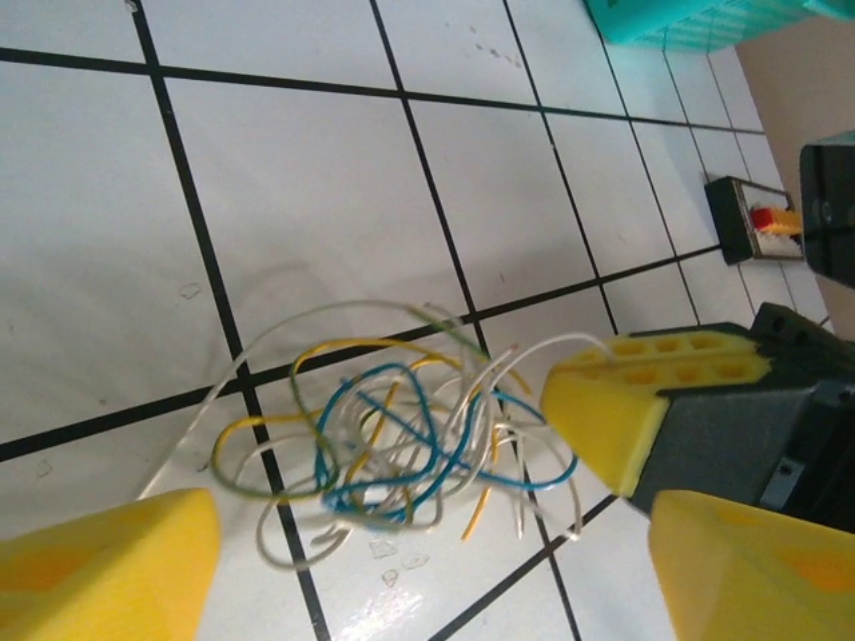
Before grasping the teal basket @ (702, 26), does the gripper need to go left?
no
How far does the teal basket @ (702, 26) lie from the point of view of this shot, in centimeters? Roughly is fine. Reply in plain English.
The camera is 35 cm from the teal basket @ (702, 26).
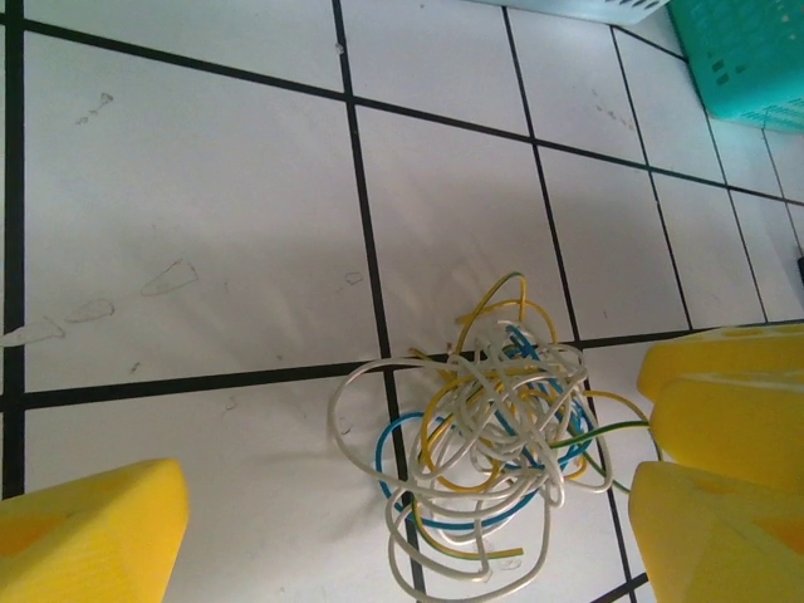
Before grasping the teal basket @ (744, 44), does the gripper need to go left?
no
How far does the teal basket @ (744, 44) lie from the point of view of this shot, in centimeters? Roughly is fine. Reply in plain English.
The camera is 32 cm from the teal basket @ (744, 44).
